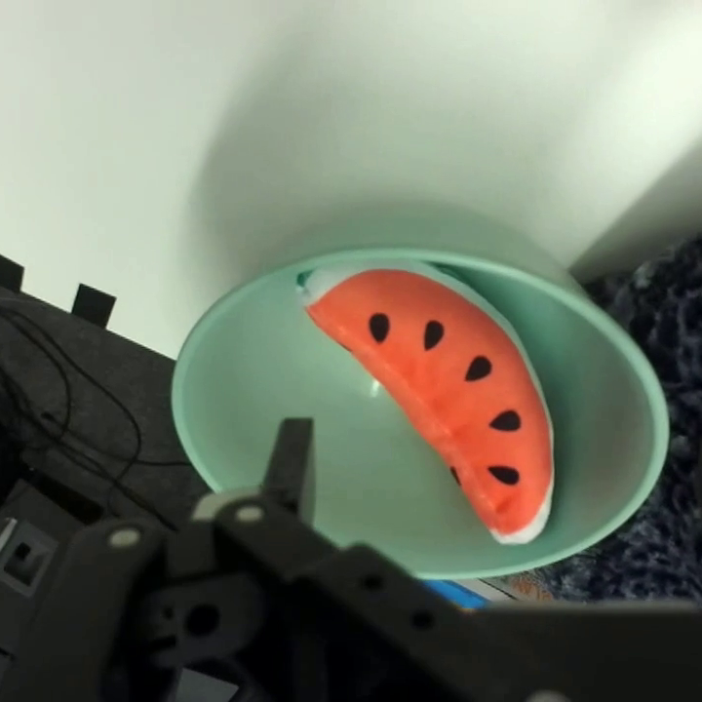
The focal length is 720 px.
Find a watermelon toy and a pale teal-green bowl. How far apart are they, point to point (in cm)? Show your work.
Watermelon toy: at (456, 375), depth ≈ 26.4 cm
Pale teal-green bowl: at (206, 391), depth ≈ 25.4 cm
Offset in the image plane ≈ 9.0 cm
Depth offset = 26.4 - 25.4 = 1.0 cm
Distance = √(offset in the image plane² + depth offset²) = √(9.0² + 1.0²) = 9.1 cm
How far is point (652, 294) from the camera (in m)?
0.25
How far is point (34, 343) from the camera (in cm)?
143.3
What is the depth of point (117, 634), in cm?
8.9
